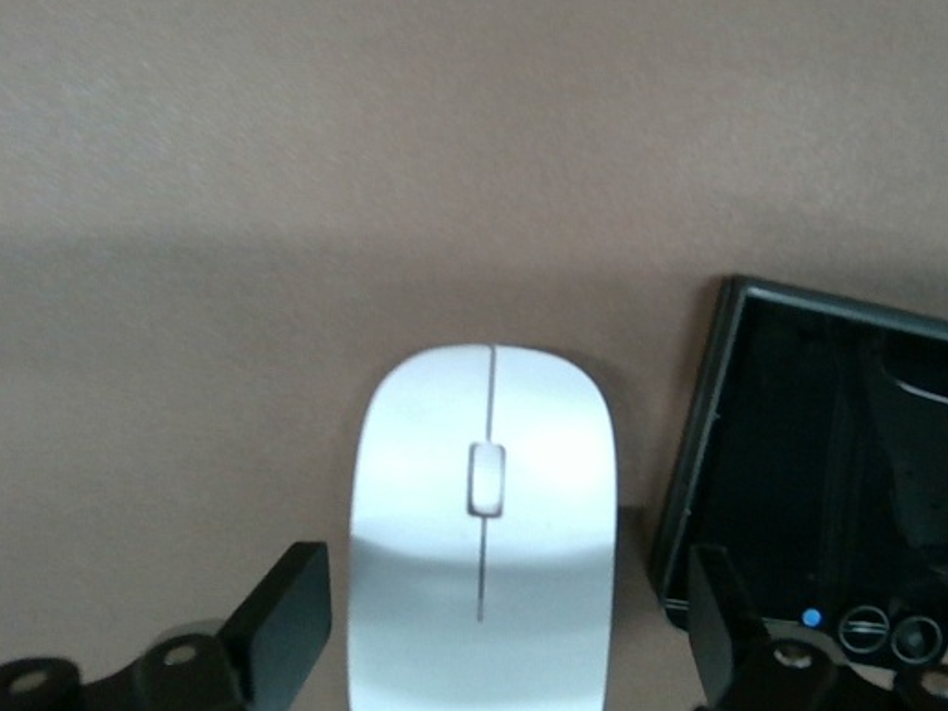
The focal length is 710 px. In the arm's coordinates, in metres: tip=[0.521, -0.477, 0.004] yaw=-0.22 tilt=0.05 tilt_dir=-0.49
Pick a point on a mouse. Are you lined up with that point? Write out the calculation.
Mouse: pixel (484, 485)
Spot straight below the gripper: (508, 596)
Offset right in the image ~ -0.004 m
Offset up in the image ~ 0.031 m
Image right, in the arm's axes = (cos(yaw), sin(yaw)) = (cos(-0.22), sin(-0.22)) = (0.976, -0.218)
Image up, in the arm's axes = (-sin(yaw), cos(yaw)) = (0.218, 0.976)
Move = offset right * image right + offset up * image up = -0.004 * (0.976, -0.218) + 0.031 * (0.218, 0.976) = (0.003, 0.031) m
Target = tip + move = (0.521, -0.477) + (0.003, 0.031) = (0.524, -0.446) m
Distance to move = sqrt(0.003**2 + 0.031**2) = 0.031 m
Lined up (within 0.02 m)? 0.031 >= 0.02, so no
